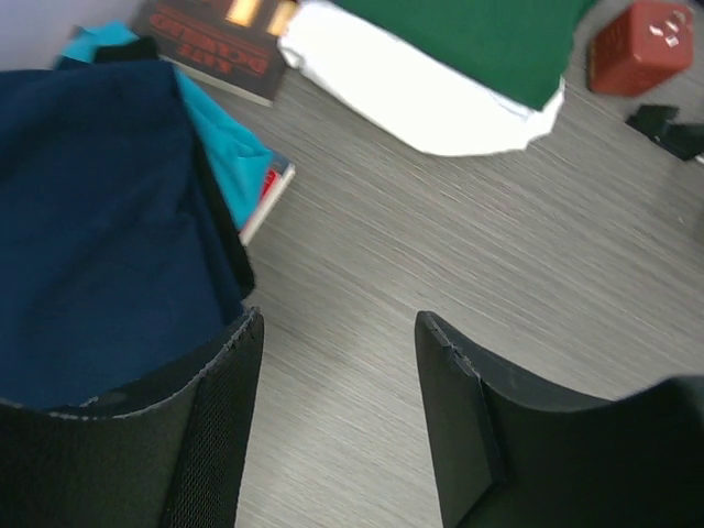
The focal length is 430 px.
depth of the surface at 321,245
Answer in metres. About 0.376 metres.
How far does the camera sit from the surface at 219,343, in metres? About 0.112 metres.
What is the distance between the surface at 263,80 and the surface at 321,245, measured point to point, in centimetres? About 15.1 centimetres.
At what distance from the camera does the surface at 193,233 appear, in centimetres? About 25.4 centimetres.
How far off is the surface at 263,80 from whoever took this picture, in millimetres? About 371 millimetres.
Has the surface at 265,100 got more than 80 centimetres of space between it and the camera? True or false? False.
